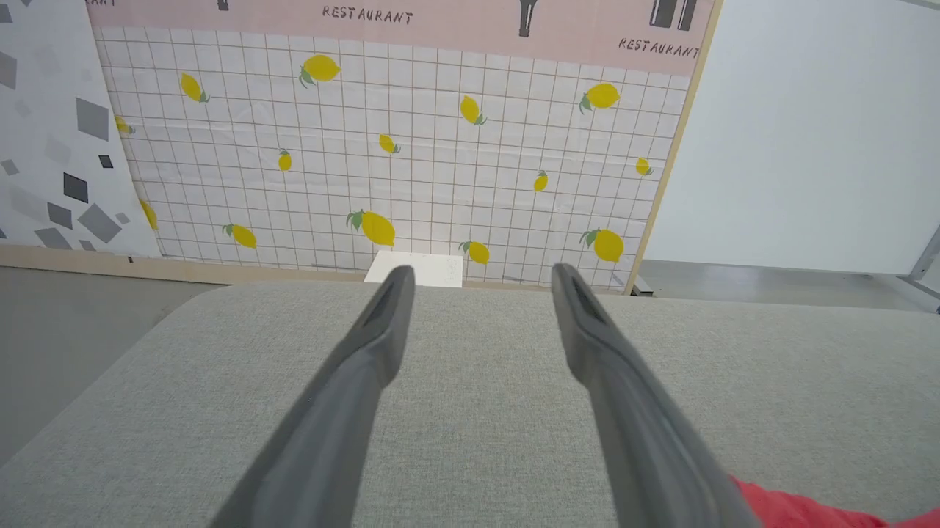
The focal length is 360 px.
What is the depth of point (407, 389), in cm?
27.8
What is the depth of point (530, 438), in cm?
24.6
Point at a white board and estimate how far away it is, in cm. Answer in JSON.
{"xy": [804, 185], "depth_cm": 105.8}
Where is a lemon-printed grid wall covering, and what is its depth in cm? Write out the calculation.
Position in the image: (341, 149)
Endpoints: (124, 140), (660, 176)
Apparent span = √((660 - 124)² + (176 - 140)²) = 537 px
True span ≈ 125.9 cm
Depth = focal length · true span / apparent span = 360 · 125.9 / 537 = 84.4 cm
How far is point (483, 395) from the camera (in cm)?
27.6
